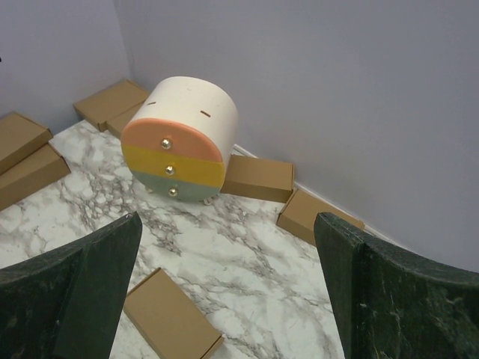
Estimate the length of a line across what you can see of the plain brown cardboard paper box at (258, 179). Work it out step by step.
Actual span ~ 10.9 cm
Endpoints: (255, 198), (262, 158)
Apparent span = sqrt((262 - 255)**2 + (198 - 158)**2) = 41 px
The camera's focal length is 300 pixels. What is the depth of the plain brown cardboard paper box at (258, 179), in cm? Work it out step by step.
Depth = focal length * actual span / apparent span = 300 * 10.9 / 41 = 79.8 cm
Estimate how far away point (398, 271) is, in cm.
7.5
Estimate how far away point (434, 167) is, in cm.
56.2
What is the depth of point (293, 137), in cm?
73.8
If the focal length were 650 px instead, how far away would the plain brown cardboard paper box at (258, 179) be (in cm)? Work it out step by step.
Depth = focal length * actual span / apparent span = 650 * 10.9 / 41 = 172.8 cm
